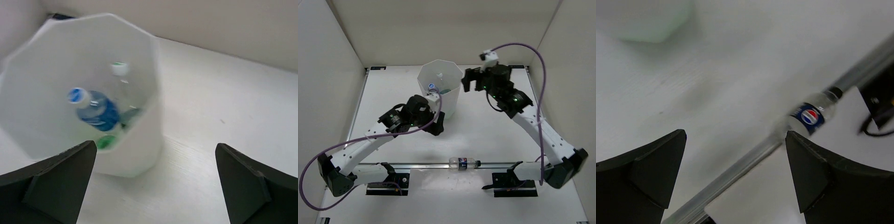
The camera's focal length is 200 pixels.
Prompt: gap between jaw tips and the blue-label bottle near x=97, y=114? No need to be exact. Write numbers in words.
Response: Twenty-seven centimetres

